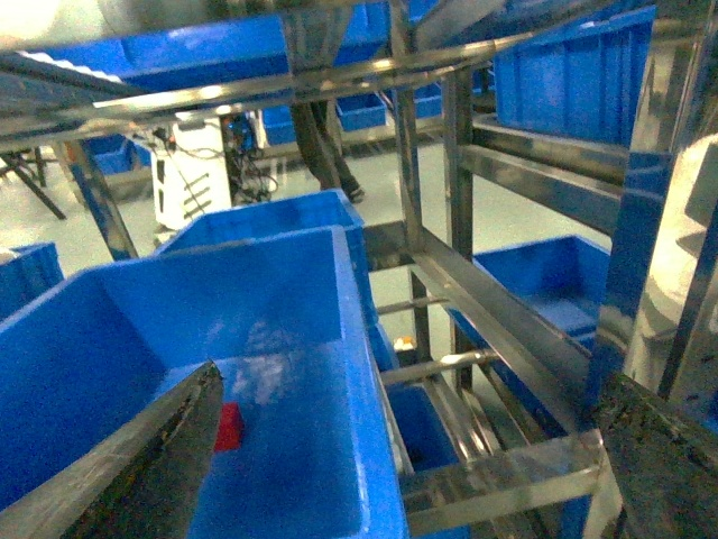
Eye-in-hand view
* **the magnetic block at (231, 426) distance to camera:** 18.4 inches.
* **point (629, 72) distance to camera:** 24.6 inches.
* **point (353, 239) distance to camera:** 25.1 inches.
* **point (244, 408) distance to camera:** 21.4 inches.
